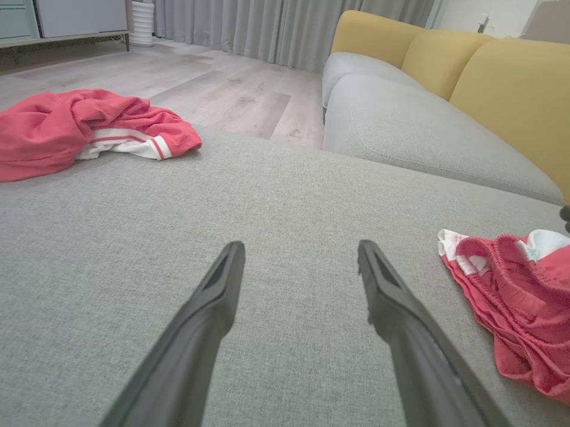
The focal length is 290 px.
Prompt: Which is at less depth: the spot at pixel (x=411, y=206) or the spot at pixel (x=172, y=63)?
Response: The spot at pixel (x=411, y=206).

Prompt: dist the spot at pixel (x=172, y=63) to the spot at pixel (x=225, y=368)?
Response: Roughly 283.2 cm.

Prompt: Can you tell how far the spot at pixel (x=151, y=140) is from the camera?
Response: Roughly 34.6 cm.

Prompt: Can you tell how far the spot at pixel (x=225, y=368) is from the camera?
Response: Roughly 17.2 cm.

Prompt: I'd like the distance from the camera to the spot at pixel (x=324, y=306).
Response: Roughly 21.1 cm.

